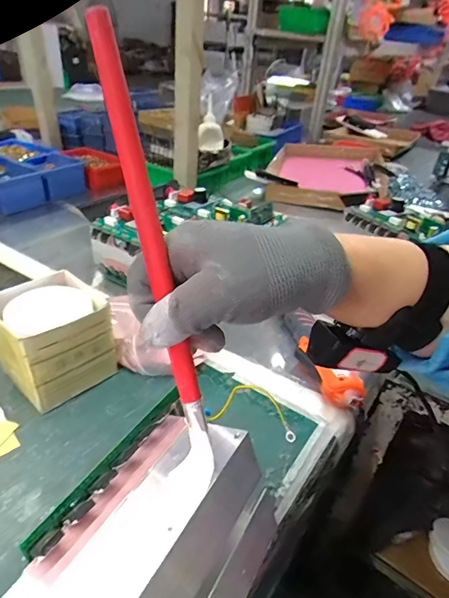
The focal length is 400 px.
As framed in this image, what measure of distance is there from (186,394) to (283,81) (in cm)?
179.8

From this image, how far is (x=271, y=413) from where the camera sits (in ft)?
1.57

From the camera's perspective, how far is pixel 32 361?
16.77 inches

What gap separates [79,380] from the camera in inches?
18.63

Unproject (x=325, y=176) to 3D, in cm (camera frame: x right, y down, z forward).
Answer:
(32.6, -39.7, 131.2)

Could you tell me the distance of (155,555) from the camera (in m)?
0.23

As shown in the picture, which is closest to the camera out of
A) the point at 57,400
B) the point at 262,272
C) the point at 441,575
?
the point at 262,272

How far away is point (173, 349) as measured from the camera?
0.25m

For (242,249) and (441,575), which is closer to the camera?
(242,249)

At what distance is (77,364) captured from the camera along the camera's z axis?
46.3cm

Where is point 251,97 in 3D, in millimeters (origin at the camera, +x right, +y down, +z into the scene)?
(99, -727, 1459)

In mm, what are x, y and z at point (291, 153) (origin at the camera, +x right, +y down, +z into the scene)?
(228, -496, 1379)

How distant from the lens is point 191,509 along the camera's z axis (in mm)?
248

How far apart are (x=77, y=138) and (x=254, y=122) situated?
23.78 inches

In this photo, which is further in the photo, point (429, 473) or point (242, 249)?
point (429, 473)

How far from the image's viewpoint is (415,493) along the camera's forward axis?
0.81 meters

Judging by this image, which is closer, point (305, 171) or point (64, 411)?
point (64, 411)

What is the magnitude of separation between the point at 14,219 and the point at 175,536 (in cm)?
85.2

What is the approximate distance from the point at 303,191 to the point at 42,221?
25.33 inches

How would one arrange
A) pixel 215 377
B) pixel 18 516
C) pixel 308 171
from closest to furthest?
pixel 18 516 < pixel 215 377 < pixel 308 171

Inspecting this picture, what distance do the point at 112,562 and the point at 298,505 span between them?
8.57 inches

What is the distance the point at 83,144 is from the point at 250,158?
498 mm

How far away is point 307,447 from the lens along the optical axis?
0.44 meters
